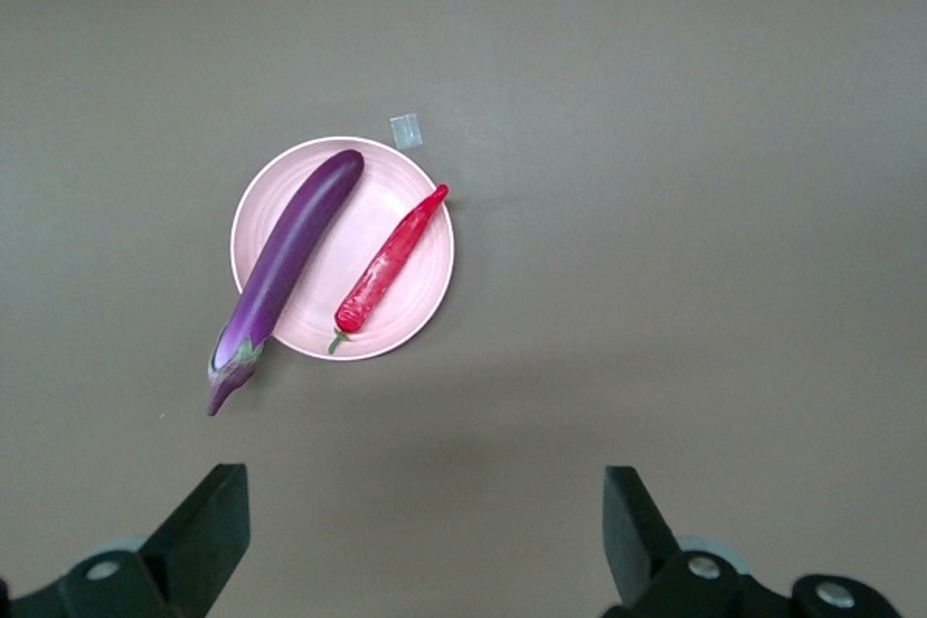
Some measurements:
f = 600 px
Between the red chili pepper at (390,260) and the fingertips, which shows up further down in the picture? the fingertips
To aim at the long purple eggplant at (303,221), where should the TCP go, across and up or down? 5.0 inches left / 2.3 inches up
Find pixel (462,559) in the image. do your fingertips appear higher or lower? higher
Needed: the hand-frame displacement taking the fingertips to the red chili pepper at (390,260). 2.2 inches left / 0.9 inches up / 14.4 inches forward
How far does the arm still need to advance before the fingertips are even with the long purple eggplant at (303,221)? 13.7 inches
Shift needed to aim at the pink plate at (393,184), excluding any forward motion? 2.2 inches left / 3.5 inches up
